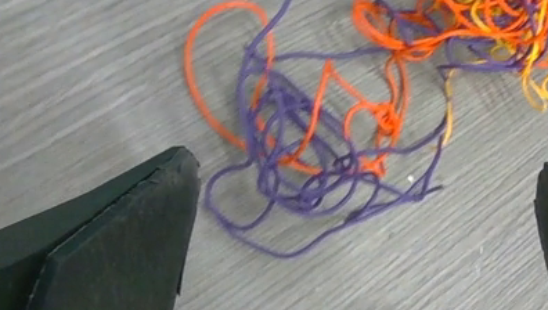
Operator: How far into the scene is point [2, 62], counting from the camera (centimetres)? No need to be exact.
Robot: 24 cm.
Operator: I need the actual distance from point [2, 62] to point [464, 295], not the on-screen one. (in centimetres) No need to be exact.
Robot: 21 cm.
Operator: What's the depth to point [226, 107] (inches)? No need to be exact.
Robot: 10 in.
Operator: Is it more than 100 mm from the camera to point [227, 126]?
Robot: Yes.
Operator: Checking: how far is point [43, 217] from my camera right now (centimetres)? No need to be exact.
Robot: 11 cm.
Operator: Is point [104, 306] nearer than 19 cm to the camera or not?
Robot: Yes.
